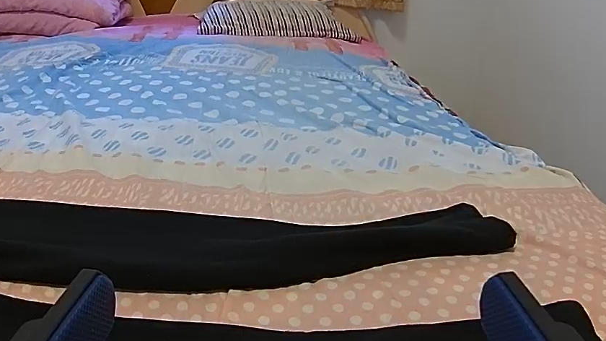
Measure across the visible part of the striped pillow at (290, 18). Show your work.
Physical size ≈ 52.3 cm
Opposite edges: (203, 14), (340, 21)
Size in pixels = sqrt((340 - 203)^2 + (21 - 14)^2) = 137 px
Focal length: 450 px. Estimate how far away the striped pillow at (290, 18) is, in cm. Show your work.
Distance = focal length * physical size / size in pixels = 450 * 52.3 / 137 = 171.8 cm
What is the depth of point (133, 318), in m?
0.313
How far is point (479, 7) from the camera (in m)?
2.006
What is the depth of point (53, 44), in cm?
123.6
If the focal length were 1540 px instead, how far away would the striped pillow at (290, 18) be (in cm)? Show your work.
Distance = focal length * physical size / size in pixels = 1540 * 52.3 / 137 = 587.9 cm
